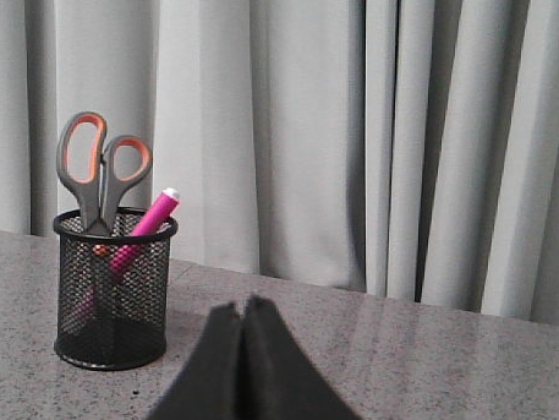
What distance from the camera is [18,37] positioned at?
676 millimetres

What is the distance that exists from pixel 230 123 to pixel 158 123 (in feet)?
0.292

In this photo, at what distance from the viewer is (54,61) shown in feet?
2.276

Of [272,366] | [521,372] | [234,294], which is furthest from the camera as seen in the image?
[234,294]

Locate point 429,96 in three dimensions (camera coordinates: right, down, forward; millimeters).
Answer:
(154, -117, 622)

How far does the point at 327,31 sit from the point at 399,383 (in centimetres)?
35.8

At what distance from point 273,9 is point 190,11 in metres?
0.089

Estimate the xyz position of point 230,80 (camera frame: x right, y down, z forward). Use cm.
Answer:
(-5.2, -13.7, 62.5)

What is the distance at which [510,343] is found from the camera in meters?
0.548

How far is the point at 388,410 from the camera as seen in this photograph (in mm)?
412

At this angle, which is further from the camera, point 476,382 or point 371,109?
point 371,109

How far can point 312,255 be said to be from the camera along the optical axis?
0.686 meters

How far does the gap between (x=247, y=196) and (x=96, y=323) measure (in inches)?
10.59

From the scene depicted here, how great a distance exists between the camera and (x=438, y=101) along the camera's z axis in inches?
24.46

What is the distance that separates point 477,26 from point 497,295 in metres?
0.268

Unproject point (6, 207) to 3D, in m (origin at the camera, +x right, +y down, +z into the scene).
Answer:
(-0.329, -0.003, 0.708)

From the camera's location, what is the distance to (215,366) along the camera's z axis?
0.287 feet

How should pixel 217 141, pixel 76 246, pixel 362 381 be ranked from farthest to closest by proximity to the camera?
pixel 217 141 → pixel 362 381 → pixel 76 246

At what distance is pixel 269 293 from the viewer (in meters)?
0.603

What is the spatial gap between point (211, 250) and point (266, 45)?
23.3cm

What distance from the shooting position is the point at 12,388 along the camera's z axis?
1.257 ft

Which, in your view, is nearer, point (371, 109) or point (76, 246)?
point (76, 246)

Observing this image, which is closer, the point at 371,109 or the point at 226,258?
the point at 371,109
